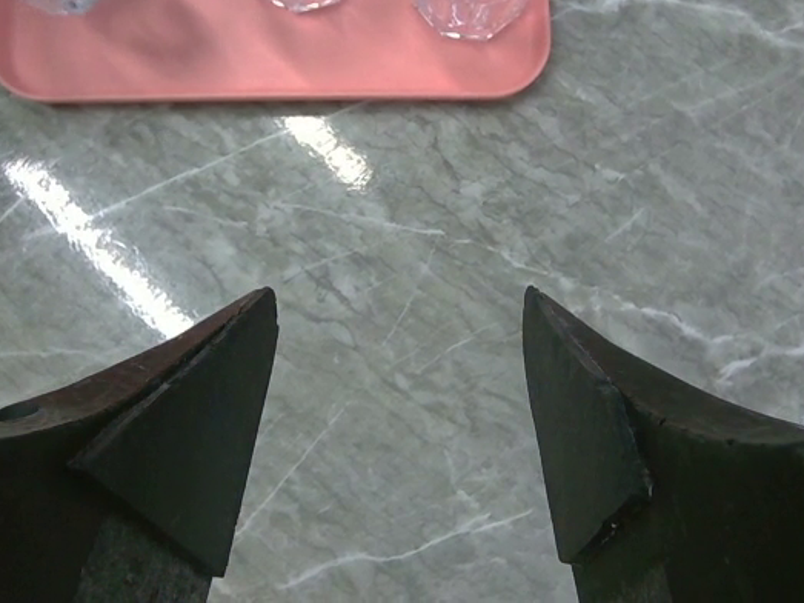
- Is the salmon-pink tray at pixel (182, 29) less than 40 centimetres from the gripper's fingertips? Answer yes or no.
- Yes.
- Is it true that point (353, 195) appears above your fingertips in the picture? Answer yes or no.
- Yes.
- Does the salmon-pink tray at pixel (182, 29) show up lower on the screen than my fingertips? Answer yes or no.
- No.
